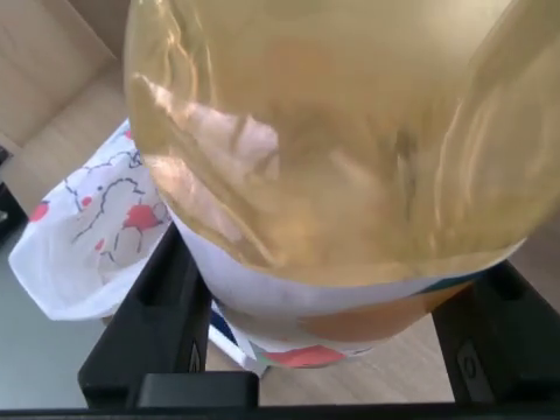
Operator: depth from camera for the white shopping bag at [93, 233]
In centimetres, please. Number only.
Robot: 43
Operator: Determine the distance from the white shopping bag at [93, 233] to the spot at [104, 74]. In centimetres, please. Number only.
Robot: 50
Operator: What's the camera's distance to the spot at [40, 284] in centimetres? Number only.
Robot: 36
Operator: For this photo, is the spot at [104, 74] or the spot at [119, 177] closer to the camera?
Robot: spot at [119, 177]
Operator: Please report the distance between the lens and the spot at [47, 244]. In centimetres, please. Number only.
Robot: 39
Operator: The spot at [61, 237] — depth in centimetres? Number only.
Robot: 40
